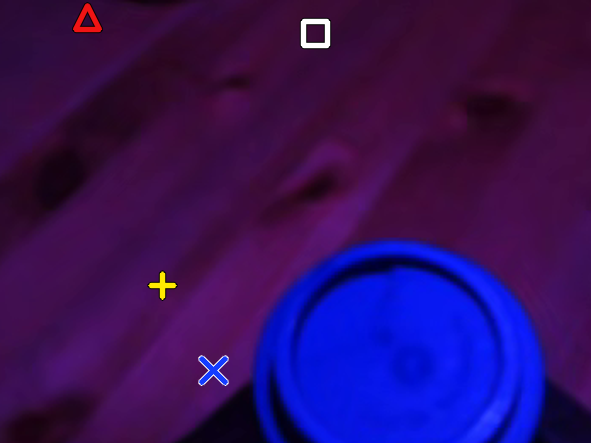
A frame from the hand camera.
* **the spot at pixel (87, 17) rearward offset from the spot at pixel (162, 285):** 14.5 cm.
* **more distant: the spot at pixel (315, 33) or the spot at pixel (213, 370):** The spot at pixel (315, 33).
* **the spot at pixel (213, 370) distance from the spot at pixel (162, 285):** 5.3 cm.
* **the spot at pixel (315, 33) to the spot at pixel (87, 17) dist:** 15.1 cm.
